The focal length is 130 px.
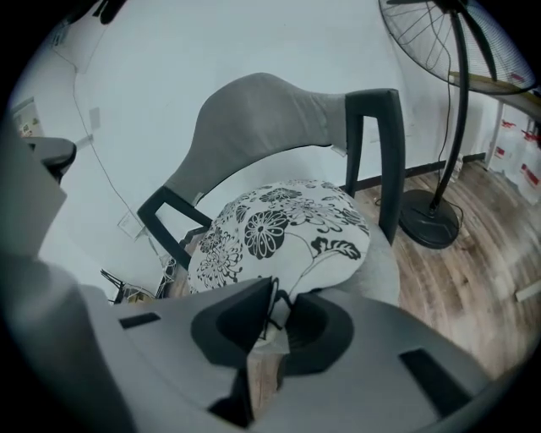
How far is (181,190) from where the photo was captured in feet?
1.071

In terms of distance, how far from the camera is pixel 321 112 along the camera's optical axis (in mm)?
230

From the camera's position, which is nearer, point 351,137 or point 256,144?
point 351,137

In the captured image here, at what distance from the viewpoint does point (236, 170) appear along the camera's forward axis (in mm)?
409

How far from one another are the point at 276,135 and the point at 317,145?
0.403 feet

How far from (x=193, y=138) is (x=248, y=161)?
0.654 feet

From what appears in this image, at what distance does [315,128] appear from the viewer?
27.3cm

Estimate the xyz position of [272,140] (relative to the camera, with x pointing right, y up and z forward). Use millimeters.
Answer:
(-6, 225, 356)

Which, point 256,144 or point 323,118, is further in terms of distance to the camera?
point 256,144

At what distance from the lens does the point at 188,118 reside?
0.571 metres

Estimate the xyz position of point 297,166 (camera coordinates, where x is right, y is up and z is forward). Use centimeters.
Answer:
(15.1, 31.6, 78.9)

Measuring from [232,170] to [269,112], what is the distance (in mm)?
214

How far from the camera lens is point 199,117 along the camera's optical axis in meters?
0.319

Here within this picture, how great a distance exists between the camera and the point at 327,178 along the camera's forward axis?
82.0 centimetres

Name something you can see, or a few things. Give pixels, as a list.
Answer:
- cushion (279,227)

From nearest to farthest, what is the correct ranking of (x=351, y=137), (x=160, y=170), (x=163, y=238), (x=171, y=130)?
(x=351, y=137) → (x=163, y=238) → (x=171, y=130) → (x=160, y=170)

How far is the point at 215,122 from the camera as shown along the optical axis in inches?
12.85

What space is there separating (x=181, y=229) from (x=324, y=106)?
64.08 inches
